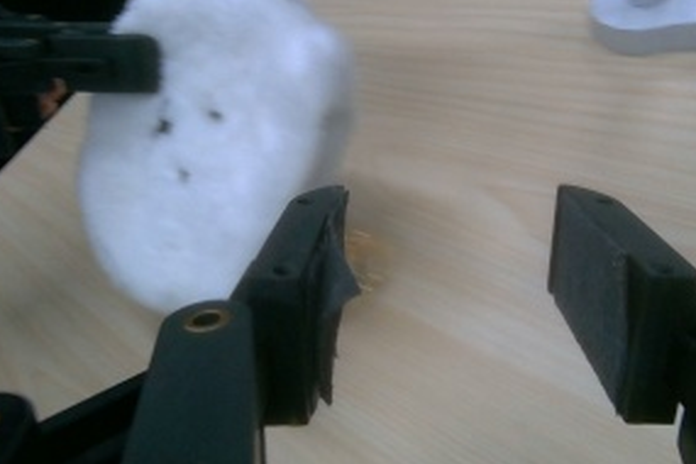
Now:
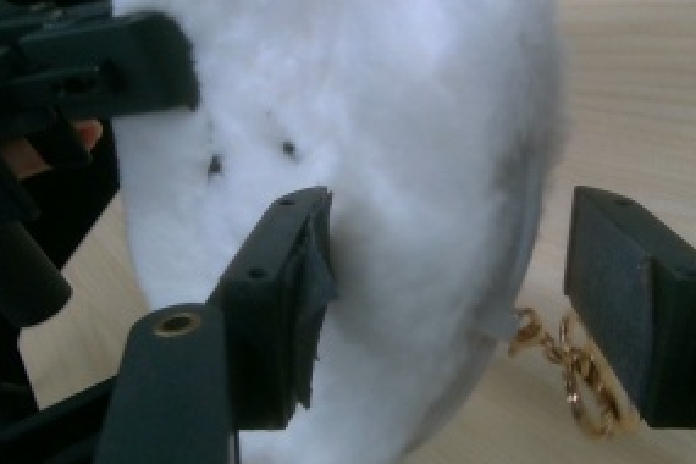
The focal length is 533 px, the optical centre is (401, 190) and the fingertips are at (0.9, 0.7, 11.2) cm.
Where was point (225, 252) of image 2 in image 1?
[162, 179]
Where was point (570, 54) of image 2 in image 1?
[448, 67]
